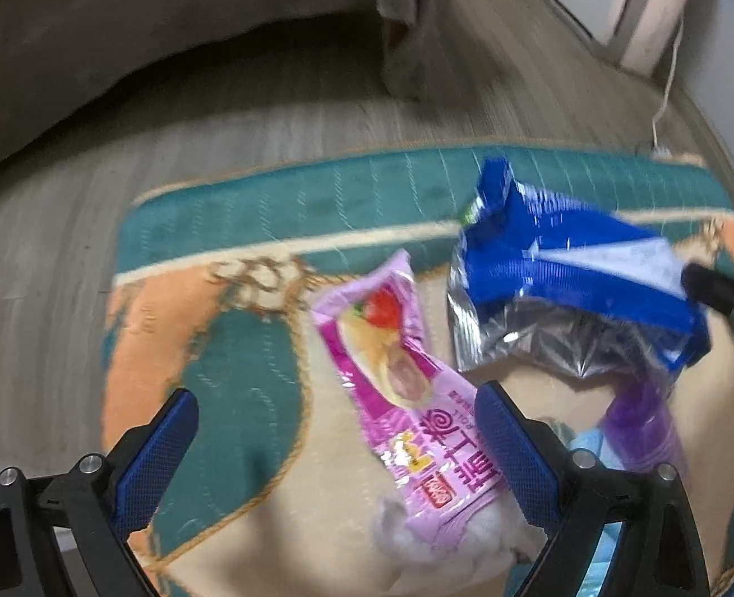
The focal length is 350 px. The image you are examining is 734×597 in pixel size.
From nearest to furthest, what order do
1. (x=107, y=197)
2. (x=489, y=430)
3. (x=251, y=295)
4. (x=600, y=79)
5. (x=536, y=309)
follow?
1. (x=489, y=430)
2. (x=536, y=309)
3. (x=251, y=295)
4. (x=107, y=197)
5. (x=600, y=79)

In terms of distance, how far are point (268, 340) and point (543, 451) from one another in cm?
12.4

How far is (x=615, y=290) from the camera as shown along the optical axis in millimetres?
111

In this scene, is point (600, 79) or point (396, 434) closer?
point (396, 434)

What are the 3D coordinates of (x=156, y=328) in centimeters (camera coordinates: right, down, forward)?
(-10.8, 1.6, 15.4)

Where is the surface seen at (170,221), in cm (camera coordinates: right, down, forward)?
(-11.1, -4.4, 17.0)

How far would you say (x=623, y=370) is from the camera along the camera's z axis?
129 mm

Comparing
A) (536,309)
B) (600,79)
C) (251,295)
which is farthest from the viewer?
(600,79)

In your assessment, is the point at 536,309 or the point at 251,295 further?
the point at 251,295

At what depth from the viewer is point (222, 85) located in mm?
548

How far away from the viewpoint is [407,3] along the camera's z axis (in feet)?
1.15

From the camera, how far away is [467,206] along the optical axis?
0.17 meters

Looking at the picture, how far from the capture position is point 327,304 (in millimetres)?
150

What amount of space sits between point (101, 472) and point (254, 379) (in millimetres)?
97

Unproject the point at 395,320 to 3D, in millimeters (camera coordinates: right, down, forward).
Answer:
(11, 9, 138)

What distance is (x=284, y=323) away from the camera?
157mm

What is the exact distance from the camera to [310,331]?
15.7 centimetres

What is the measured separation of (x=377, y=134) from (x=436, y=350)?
434 mm

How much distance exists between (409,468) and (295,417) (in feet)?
0.18

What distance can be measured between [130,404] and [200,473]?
53mm

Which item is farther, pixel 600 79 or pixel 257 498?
pixel 600 79

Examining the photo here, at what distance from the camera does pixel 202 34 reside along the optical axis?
15.53 inches

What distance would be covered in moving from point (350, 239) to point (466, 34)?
759 mm
